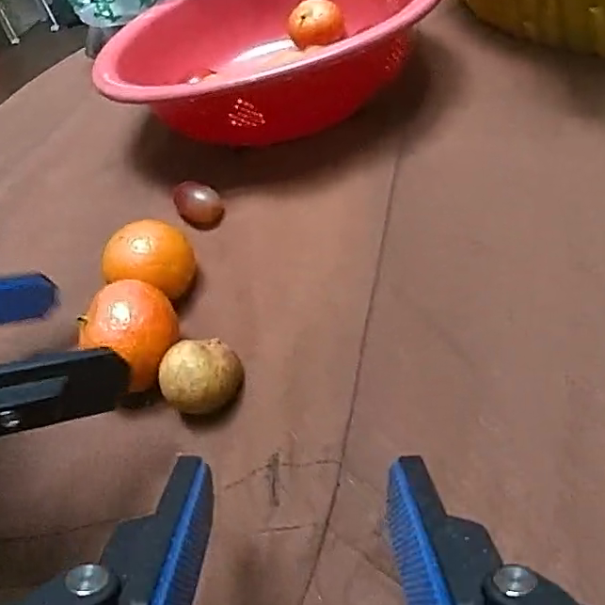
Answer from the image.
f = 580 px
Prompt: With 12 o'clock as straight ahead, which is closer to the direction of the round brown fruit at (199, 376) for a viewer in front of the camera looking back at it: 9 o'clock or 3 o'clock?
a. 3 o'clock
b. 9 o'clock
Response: a. 3 o'clock

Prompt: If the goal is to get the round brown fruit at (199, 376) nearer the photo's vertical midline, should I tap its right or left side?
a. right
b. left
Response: b. left

